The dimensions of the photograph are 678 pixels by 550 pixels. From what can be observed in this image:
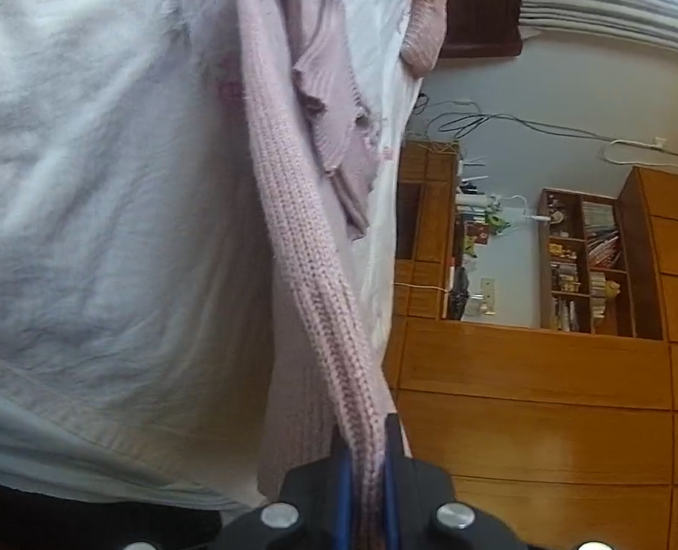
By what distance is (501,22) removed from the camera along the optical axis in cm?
186.5

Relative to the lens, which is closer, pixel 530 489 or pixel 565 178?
pixel 530 489

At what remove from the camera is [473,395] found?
2.03 meters

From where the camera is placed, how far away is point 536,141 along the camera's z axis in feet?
8.70

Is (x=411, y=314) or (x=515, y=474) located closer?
(x=515, y=474)

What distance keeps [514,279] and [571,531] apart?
1.77 metres

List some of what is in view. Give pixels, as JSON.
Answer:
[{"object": "pink knit sweater", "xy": [304, 204]}]

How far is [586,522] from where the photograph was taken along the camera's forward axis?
1.62 metres

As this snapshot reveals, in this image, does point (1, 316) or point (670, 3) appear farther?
point (670, 3)

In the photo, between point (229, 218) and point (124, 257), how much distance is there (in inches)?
4.27

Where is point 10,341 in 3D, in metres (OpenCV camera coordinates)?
(-0.149, 0.026, 0.165)

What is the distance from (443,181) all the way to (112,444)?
8.709ft

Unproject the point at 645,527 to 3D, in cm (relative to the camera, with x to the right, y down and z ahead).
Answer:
(143.4, 115.6, 152.8)

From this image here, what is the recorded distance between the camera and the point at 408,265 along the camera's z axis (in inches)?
96.32

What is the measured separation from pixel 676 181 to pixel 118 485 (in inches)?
130.90

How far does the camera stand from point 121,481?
312mm

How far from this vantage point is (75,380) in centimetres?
21.1

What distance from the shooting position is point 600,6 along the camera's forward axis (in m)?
1.59
